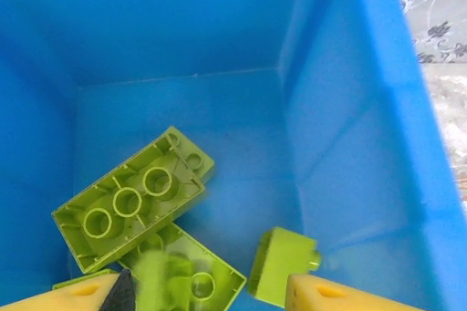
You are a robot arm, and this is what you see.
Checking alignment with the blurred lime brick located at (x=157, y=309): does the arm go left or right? left
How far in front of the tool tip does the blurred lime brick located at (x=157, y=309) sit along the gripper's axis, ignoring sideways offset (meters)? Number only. 0.038
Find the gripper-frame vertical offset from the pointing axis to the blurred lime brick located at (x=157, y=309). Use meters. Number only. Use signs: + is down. 0.048
